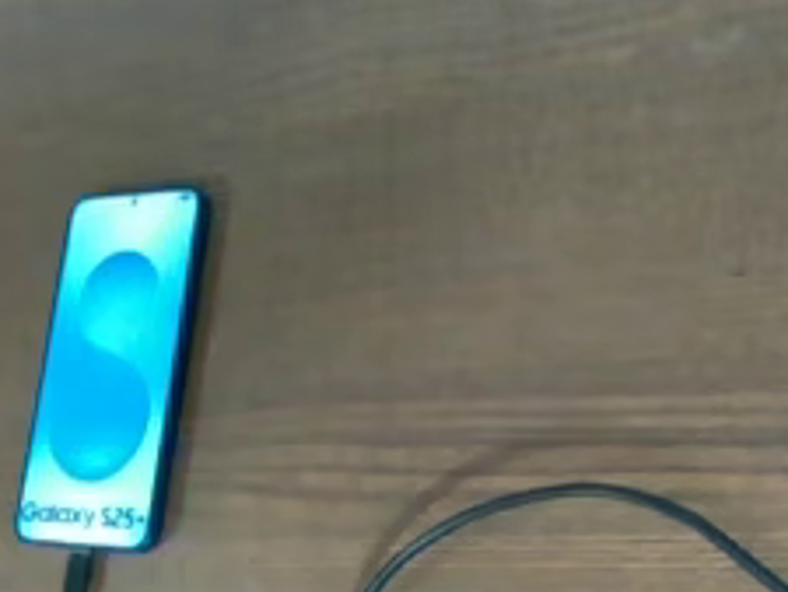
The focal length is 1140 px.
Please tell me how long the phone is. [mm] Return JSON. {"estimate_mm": 157}
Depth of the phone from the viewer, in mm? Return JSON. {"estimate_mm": 486}
